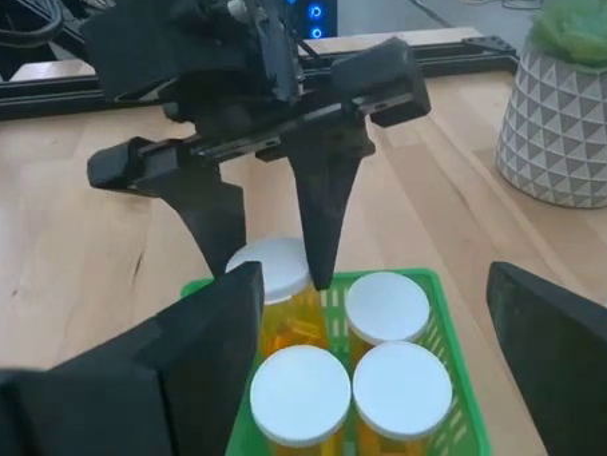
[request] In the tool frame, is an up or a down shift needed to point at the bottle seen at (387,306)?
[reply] down
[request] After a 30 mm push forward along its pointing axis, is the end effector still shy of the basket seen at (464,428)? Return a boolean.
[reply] true
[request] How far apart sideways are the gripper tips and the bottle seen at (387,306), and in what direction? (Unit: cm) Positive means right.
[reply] 1.5
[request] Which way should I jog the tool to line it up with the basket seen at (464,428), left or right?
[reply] right
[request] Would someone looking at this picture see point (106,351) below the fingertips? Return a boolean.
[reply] true
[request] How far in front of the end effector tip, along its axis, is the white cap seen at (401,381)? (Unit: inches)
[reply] 2.4
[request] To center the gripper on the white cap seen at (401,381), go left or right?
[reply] right
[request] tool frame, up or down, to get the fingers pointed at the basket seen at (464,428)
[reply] down
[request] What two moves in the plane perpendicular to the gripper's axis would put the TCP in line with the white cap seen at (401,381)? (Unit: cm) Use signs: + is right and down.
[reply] (1.8, 8.3)
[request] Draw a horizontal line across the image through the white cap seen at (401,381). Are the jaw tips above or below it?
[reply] above
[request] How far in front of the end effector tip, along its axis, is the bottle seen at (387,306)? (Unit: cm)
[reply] 10.2
